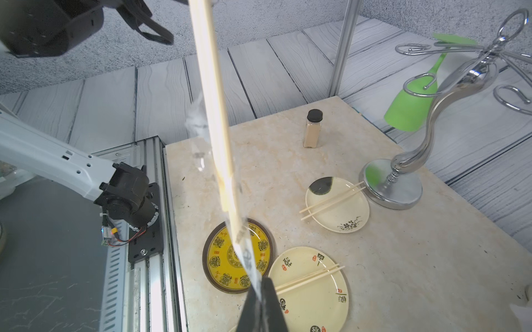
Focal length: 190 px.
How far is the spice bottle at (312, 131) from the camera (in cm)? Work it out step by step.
Real size ≈ 10.8 cm
Edge pixels: (310, 147), (316, 109)
Apparent size = √((316 - 310)² + (147 - 109)²) = 38 px
Distance from the camera = focal length · real size / apparent size = 190 · 10.8 / 38 = 54.0 cm
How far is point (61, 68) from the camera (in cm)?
44.2
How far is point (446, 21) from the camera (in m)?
0.447
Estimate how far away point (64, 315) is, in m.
0.348
